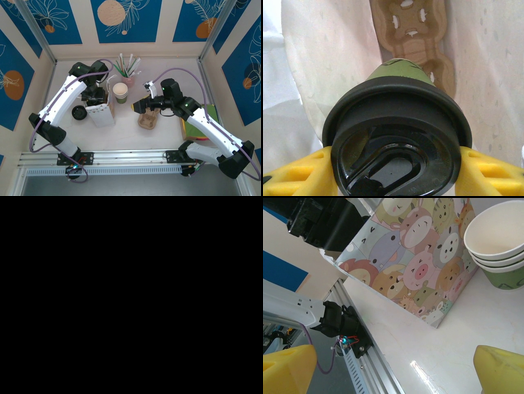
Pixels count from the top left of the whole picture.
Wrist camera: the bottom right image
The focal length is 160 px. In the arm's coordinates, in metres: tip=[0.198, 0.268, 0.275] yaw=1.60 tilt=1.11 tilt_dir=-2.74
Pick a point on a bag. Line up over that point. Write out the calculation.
Bag: pixel (418, 259)
Going straight down, the gripper lands at: (483, 376)
Error right in the image: about -0.017 m
Error up in the image: about 0.142 m
Image right, in the arm's axes = (cos(yaw), sin(yaw)) = (cos(1.60), sin(1.60)) = (-0.029, 1.000)
Image up, in the arm's axes = (-sin(yaw), cos(yaw)) = (-1.000, -0.029)
Move = error right * image right + error up * image up = -0.017 * (-0.029, 1.000) + 0.142 * (-1.000, -0.029) = (-0.142, -0.021) m
Goal = tip + move = (0.198, 0.268) + (-0.142, -0.021) = (0.056, 0.247) m
Length of the move = sqrt((-0.142)^2 + (-0.021)^2) = 0.144 m
Lined up to begin with (within 0.02 m)? 0.144 >= 0.02, so no
